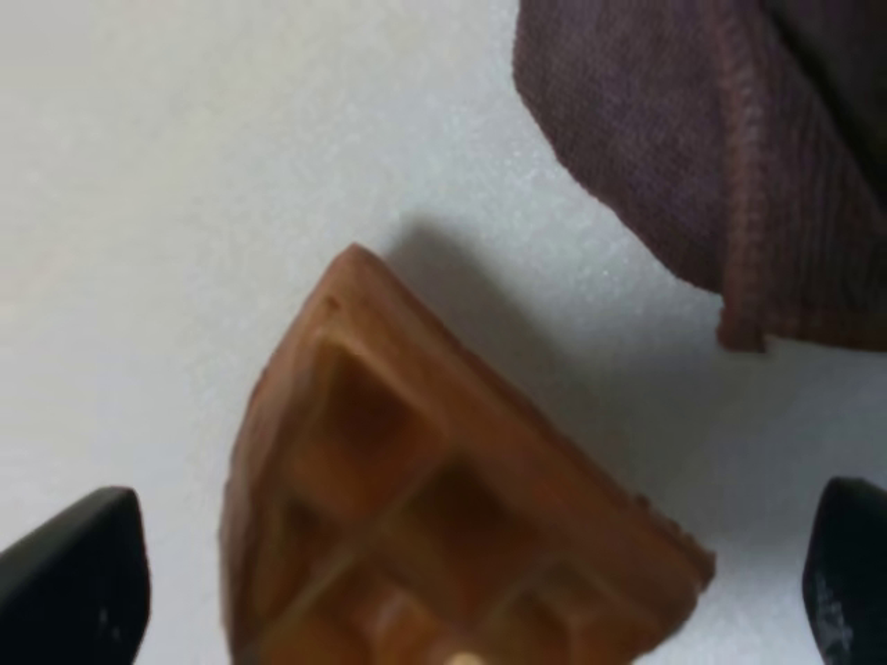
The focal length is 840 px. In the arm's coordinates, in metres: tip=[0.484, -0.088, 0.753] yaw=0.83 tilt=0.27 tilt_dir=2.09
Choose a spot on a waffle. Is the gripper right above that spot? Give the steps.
Waffle: at (416, 511)
Spot straight below the gripper: (474, 542)
Offset right in the picture ≈ -0.009 m
Offset up in the picture ≈ 0.007 m
Picture right, in the arm's axes = (cos(yaw), sin(yaw)) = (cos(0.83), sin(0.83)) = (0.675, 0.738)
Picture up, in the arm's axes = (-sin(yaw), cos(yaw)) = (-0.738, 0.675)
Move = offset right × picture right + offset up × picture up = -0.009 × (0.675, 0.738) + 0.007 × (-0.738, 0.675) = (-0.011, -0.002) m
Goal = tip + move = (0.484, -0.088) + (-0.011, -0.002) = (0.473, -0.090) m
Length of the move = √((-0.011)² + (-0.002)²) = 0.011 m
Lined up (within 0.02 m)? 0.011 < 0.02, so yes
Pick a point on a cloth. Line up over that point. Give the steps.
Cloth: at (733, 126)
Spot straight below the gripper: (474, 542)
Offset right in the picture ≈ 0.031 m
Offset up in the picture ≈ 0.058 m
Picture right, in the arm's axes = (cos(yaw), sin(yaw)) = (cos(0.83), sin(0.83)) = (0.675, 0.738)
Picture up, in the arm's axes = (-sin(yaw), cos(yaw)) = (-0.738, 0.675)
Move = offset right × picture right + offset up × picture up = 0.031 × (0.675, 0.738) + 0.058 × (-0.738, 0.675) = (-0.022, 0.062) m
Goal = tip + move = (0.484, -0.088) + (-0.022, 0.062) = (0.462, -0.026) m
Length of the move = √((-0.022)² + 0.062²) = 0.066 m
Lined up before moving (within 0.02 m)? 0.066 ≥ 0.02, so no
